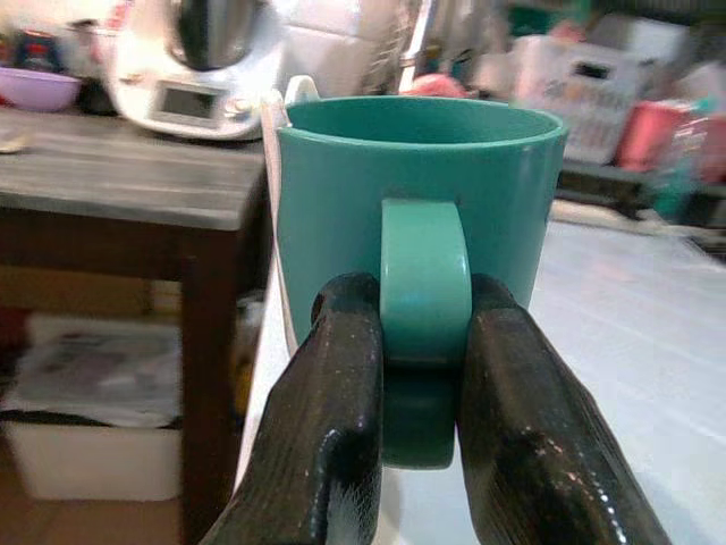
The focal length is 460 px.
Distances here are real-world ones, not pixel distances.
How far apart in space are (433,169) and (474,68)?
969mm

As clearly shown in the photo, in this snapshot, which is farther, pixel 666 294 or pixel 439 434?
pixel 666 294

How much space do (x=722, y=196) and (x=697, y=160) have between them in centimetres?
11.0

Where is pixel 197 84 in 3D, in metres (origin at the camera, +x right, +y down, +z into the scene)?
(-0.301, -0.331, 0.832)

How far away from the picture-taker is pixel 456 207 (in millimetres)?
93

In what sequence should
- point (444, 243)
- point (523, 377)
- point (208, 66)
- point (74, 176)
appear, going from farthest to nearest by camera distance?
point (208, 66)
point (74, 176)
point (444, 243)
point (523, 377)

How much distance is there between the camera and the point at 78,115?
0.907 meters

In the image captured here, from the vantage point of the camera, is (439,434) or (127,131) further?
(127,131)

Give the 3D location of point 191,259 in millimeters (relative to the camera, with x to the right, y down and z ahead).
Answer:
(-193, -8, 514)

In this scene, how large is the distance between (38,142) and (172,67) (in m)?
0.290

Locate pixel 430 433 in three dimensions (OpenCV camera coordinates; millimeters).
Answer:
(12, 29, 81)

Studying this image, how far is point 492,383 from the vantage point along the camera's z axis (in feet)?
0.206

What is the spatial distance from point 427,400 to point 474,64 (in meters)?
1.007

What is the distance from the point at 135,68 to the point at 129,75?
0.018 meters

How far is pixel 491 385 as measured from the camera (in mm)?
63

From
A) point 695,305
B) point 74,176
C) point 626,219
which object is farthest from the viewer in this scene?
point 626,219

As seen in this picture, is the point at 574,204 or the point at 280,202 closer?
the point at 280,202

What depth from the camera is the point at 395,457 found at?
0.083 m

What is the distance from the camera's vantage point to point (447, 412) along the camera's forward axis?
0.080 m

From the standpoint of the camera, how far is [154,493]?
0.940 m

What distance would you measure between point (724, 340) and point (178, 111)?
83.3 centimetres

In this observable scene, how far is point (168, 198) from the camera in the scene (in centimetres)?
50.8

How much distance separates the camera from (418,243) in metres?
0.082
